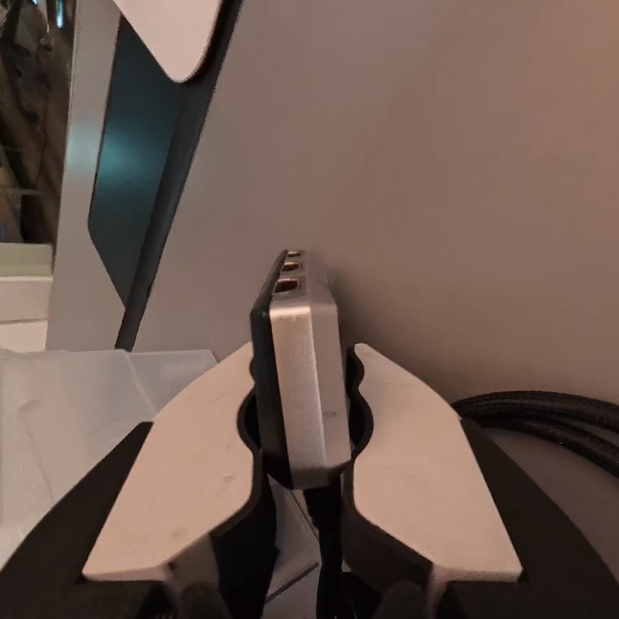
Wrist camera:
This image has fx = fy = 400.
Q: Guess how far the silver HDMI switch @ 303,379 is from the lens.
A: 0.078 m
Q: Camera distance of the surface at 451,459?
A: 0.079 m
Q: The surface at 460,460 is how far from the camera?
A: 0.078 m
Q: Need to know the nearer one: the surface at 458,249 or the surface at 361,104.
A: The surface at 458,249
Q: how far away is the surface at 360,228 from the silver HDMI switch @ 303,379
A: 0.095 m
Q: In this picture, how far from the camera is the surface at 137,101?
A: 0.278 m
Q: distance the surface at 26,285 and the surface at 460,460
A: 3.390 m
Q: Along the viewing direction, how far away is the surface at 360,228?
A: 0.160 m
